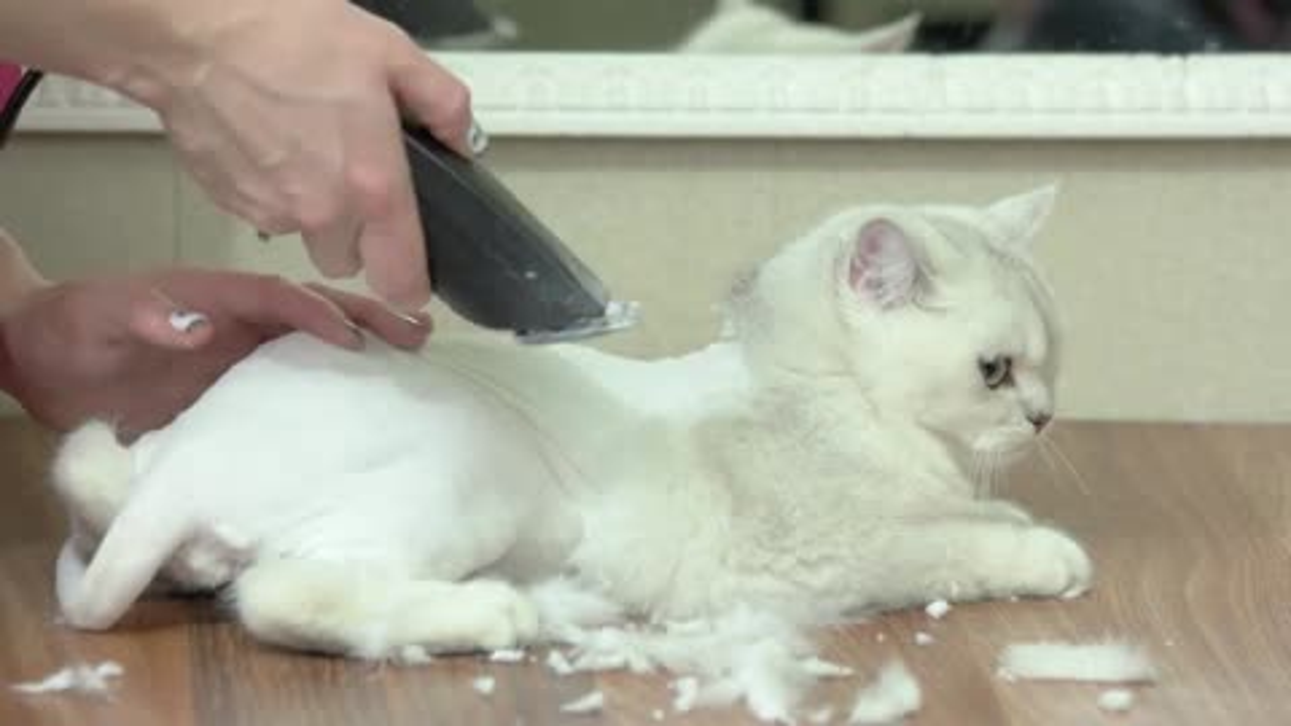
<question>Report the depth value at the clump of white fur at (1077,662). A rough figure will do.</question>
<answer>139 centimetres</answer>
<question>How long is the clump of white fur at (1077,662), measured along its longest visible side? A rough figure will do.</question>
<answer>6 centimetres</answer>
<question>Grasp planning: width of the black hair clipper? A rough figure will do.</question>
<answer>5 centimetres</answer>
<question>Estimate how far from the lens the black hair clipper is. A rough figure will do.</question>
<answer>136 centimetres</answer>
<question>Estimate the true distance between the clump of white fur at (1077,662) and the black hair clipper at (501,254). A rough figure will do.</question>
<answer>27 centimetres</answer>
